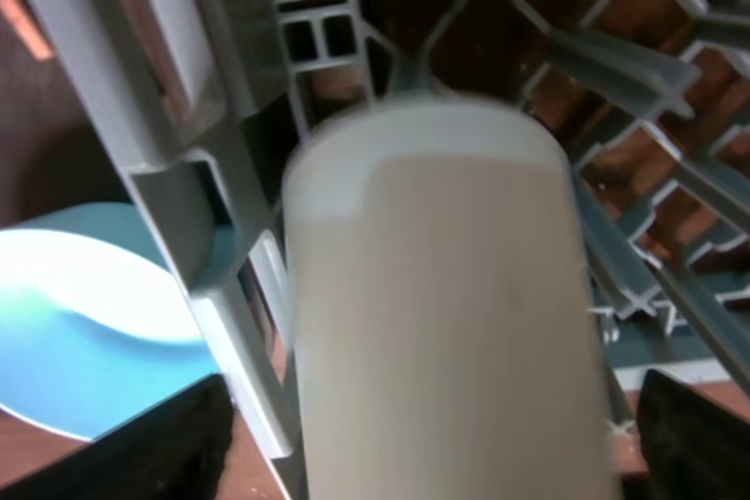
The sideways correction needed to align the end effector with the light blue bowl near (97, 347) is 169 mm to the left.
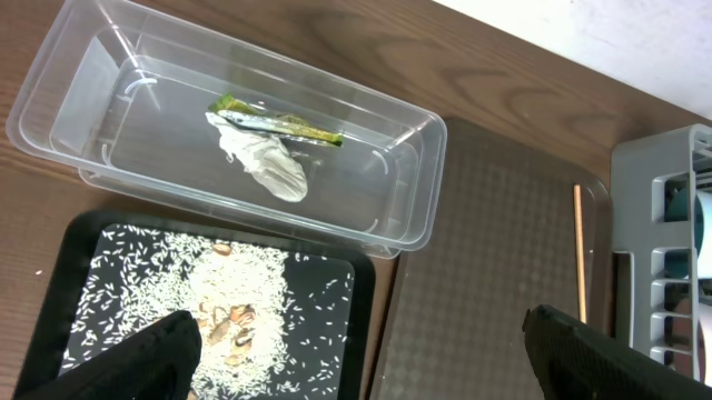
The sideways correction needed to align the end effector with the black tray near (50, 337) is 257 mm to the left.
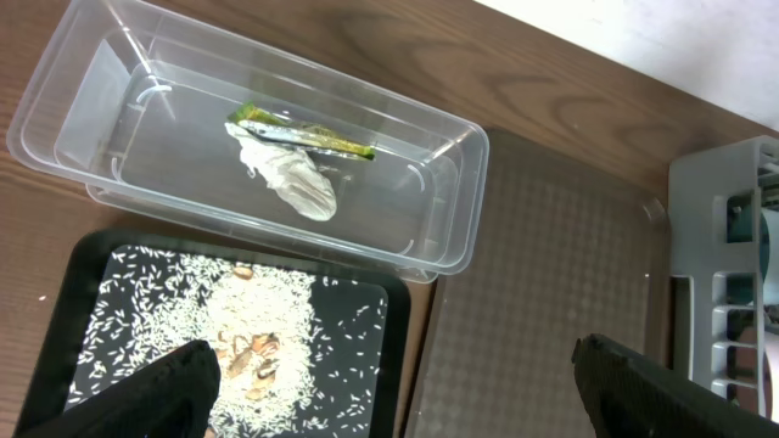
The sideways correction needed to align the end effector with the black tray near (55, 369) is 257 mm to the left.
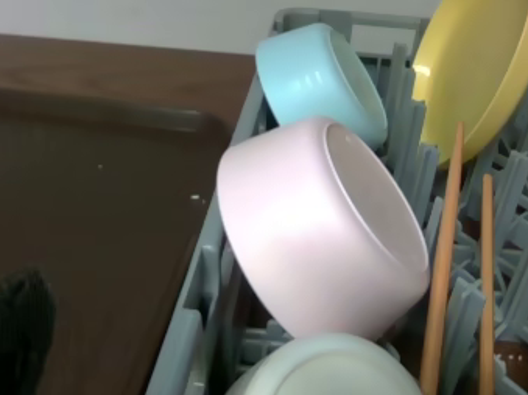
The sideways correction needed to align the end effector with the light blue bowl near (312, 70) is 12 mm to the right.
